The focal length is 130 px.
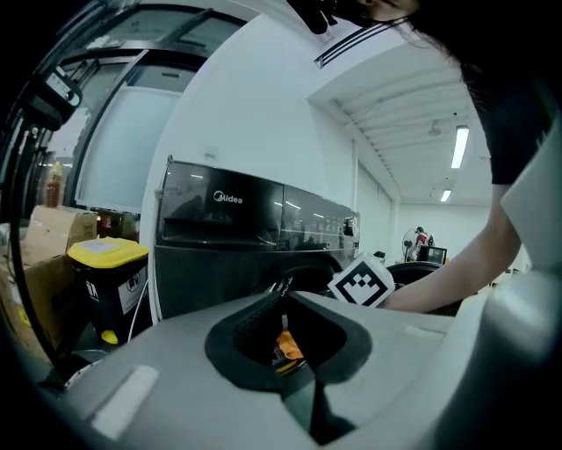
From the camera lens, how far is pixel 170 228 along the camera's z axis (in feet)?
0.529

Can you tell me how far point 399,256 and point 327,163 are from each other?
15.884 feet

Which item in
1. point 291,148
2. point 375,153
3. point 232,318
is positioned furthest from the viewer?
point 375,153

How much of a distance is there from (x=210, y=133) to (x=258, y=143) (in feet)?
1.271

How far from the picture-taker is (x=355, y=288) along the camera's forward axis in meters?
0.149

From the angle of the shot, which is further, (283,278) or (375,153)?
(375,153)

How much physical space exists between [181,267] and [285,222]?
19.6 cm

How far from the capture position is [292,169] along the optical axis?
3.936 feet

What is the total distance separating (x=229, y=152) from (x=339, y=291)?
105.8cm

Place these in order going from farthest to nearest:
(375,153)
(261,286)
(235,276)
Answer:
(375,153), (261,286), (235,276)

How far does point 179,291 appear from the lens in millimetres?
165

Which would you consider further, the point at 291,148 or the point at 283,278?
the point at 291,148

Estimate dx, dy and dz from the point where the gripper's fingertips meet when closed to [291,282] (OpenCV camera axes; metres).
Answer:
(0.009, 0.070, 0.167)

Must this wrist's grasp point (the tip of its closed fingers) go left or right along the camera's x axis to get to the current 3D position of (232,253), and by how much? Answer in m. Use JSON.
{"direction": "left", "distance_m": 0.091}

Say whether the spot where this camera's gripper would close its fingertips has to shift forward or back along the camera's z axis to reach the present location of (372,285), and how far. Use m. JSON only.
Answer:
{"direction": "forward", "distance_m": 0.030}

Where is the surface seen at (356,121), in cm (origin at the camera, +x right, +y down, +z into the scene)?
(121.7, -173.4, 167.9)

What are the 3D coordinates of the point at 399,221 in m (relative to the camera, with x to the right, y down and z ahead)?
(4.509, -0.180, 4.140)

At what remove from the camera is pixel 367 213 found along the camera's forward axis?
2.588 meters

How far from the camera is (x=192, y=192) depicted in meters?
0.174

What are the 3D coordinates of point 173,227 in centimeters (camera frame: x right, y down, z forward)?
(-16.2, 0.1, 16.3)

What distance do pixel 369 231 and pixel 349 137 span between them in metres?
1.999

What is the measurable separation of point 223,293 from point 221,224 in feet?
0.379

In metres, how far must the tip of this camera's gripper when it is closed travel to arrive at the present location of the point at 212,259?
0.144

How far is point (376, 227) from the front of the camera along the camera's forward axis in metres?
3.014

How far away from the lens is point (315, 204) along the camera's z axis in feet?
0.993

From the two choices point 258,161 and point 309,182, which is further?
point 309,182

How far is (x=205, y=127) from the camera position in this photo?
2.419ft
